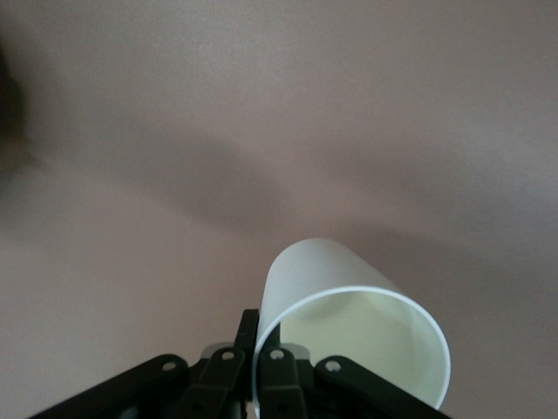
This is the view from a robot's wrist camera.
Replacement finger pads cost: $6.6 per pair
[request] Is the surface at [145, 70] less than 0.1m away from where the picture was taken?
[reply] no
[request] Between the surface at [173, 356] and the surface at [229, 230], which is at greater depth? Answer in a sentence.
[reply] It's the surface at [229, 230].
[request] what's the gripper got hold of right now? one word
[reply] Cup
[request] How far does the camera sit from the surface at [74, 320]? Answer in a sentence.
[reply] Its depth is about 0.375m.
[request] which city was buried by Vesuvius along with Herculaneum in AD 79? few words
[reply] Pompeii, in Roman Italy
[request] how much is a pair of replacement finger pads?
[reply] $6.6 per pair
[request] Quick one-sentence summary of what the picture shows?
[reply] A black gripper at the bottom of the frame is holding a white cup tilted on its side, against a plain pale surface with soft shadows.
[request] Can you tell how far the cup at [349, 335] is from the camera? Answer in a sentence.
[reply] That's 0.203m.
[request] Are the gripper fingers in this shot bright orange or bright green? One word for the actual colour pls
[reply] Black
